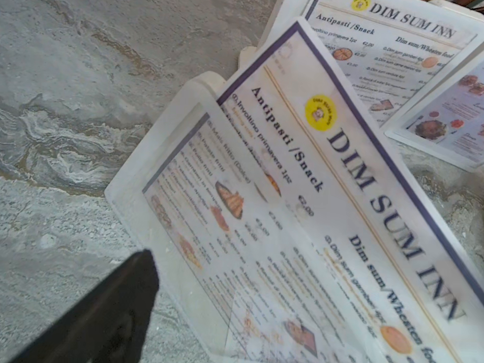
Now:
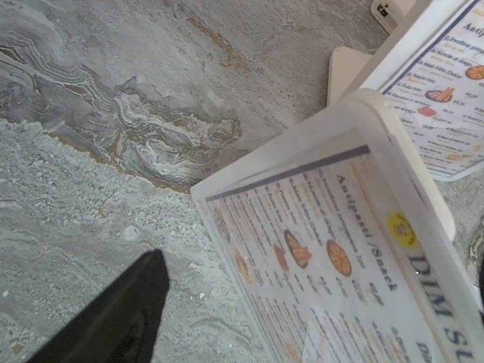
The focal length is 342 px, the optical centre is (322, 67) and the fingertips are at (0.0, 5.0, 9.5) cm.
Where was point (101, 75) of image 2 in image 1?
[4, 96]
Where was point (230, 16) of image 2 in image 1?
[137, 28]
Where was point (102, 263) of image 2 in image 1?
[19, 273]
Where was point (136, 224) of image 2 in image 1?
[52, 232]
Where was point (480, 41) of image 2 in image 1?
[334, 28]
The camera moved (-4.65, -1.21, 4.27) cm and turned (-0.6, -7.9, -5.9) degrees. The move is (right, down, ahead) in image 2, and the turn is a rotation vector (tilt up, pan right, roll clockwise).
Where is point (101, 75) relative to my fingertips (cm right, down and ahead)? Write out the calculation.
Match in image 1: (4, 96)
Lens distortion: small
Without the rotation = (4, 96) rotated by (0.6, 7.9, 5.9) degrees = (81, 62)
Disparity in x = 81 - 101 = -20 px
Pixels from centre = 81 - 322 = -241 px
Depth = (focal length * move right - pixels from centre * move ahead) / disparity = (342 * (-4.65) - (-241) * 4.27) / (-20) = (-1590.3 - (-1029.07)) / (-20) = -561.23 / (-20) = 28.1 cm
Right of the camera = (x - centre x) * depth / focal length = (101 - 322) * 28.1 / 342 = -18.2 cm
Down from the camera = (y - centre y) * depth / focal length = (75 - 67) * 28.1 / 342 = 0.7 cm
Offset = (right, down, depth) - fingertips = (-18.2, 0.7, 28.1) - (0.0, 5.0, 9.5) = (-18.2, -4.3, 18.6) cm
Would the fingertips close on that exact spot? no
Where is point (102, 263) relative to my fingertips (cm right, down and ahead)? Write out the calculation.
Match in image 1: (19, 273)
Lens distortion: small
Without the rotation = (19, 273) rotated by (0.6, 7.9, 5.9) degrees = (79, 221)
Disparity in y = 221 - 263 = -42 px
Pixels from centre = 221 - 67 = 154 px
Depth = (focal length * move down - pixels from centre * move ahead) / disparity = (342 * (-1.21) - 154 * 4.27) / (-42) = (-413.82 - 657.58) / (-42) = -1071.4 / (-42) = 25.5 cm
Right of the camera ≈ -16.4 cm
Down from the camera ≈ 13.6 cm
Offset = (right, down, depth) - fingertips = (-16.4, 13.6, 25.5) - (0.0, 5.0, 9.5) = (-16.4, 8.6, 16.0) cm
Would the fingertips close on that exact spot? no
